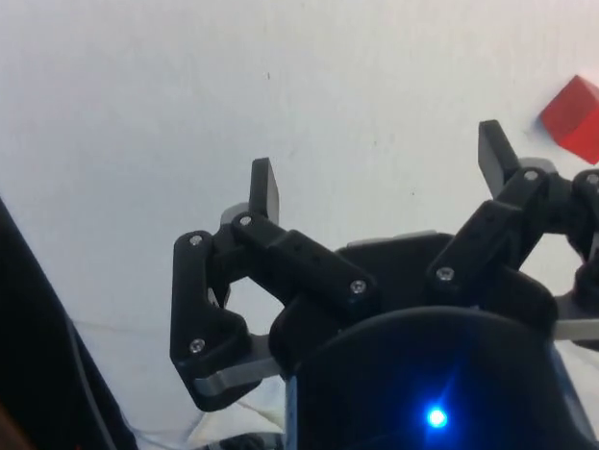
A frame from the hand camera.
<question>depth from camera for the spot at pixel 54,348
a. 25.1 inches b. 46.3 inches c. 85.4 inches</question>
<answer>b</answer>
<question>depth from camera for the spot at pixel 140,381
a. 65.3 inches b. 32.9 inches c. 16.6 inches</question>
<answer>b</answer>
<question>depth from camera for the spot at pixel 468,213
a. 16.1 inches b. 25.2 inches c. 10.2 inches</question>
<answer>b</answer>
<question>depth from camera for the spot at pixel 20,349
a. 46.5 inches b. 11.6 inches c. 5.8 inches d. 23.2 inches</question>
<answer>a</answer>
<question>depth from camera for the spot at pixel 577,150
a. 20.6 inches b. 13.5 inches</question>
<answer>a</answer>
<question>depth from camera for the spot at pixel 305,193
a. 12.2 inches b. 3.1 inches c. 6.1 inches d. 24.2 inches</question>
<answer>d</answer>
